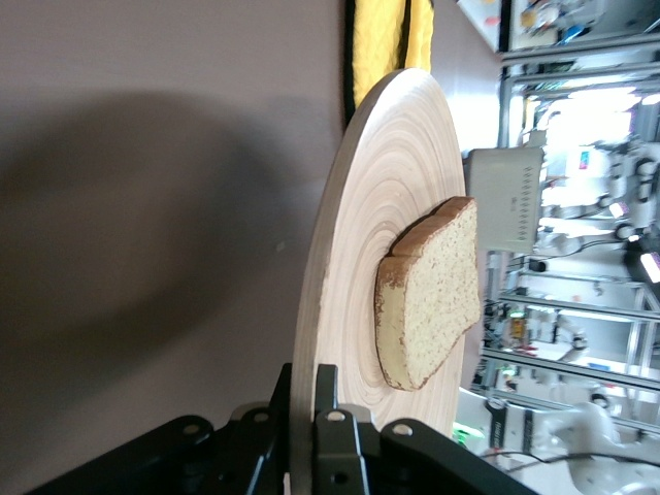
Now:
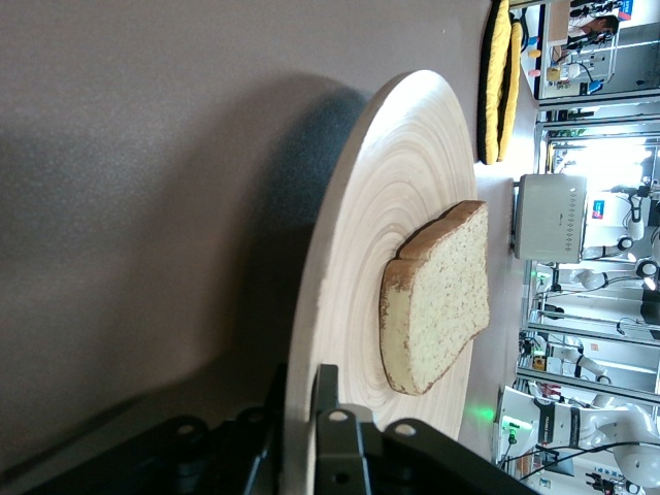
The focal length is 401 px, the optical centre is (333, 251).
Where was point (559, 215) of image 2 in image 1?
[511, 198]
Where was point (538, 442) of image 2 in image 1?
[490, 448]
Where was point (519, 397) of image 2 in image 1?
[470, 399]
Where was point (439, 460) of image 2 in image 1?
on the gripper
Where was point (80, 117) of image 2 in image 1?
out of view
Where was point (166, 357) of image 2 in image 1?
out of view
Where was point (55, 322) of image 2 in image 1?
out of view
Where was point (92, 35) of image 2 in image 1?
out of view
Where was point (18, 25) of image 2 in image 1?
out of view
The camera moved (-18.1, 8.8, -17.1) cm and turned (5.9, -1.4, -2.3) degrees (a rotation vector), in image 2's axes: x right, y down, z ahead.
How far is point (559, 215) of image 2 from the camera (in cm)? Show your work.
Same point in image 1: (511, 198)
Lens distortion: small
With the camera's turn undone = (511, 198) rotated by (-5.9, 1.4, 2.3) degrees = (523, 247)
Parallax in x = 523 − 559 = -36 px
Pixels from centre = 523 − 333 = 190 px
Depth = (focal length × move right − pixels from centre × move ahead) ÷ parallax = (401 × (-18.1) − 190 × (-17.1)) ÷ (-36) = (-7258.1 − (-3249)) ÷ (-36) = -4009.1 ÷ (-36) = 111.4 cm
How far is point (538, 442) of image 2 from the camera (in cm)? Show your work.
Same point in image 1: (490, 448)
Lens distortion: small
With the camera's turn undone = (490, 448) rotated by (-5.9, 1.4, 2.3) degrees = (502, 512)
Parallax in y = 512 − 442 = 70 px
Pixels from centre = 512 − 251 = 261 px
Depth = (focal length × move down − pixels from centre × move ahead) ÷ parallax = (401 × 8.8 − 261 × (-17.1)) ÷ 70 = (3528.8 − (-4463.1)) ÷ 70 = 7991.9 ÷ 70 = 114.2 cm
